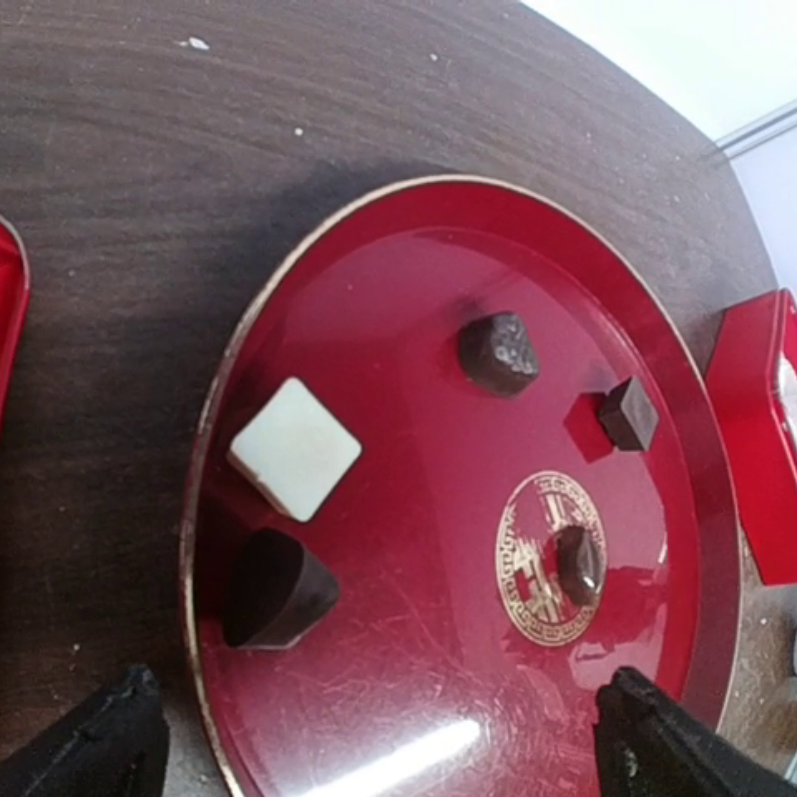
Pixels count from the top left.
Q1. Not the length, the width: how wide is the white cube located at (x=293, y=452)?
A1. The white cube located at (x=293, y=452): about 0.027 meters.

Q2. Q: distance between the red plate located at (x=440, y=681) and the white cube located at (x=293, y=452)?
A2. About 0.093 meters apart.

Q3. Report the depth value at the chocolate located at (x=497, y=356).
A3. 0.193 meters from the camera.

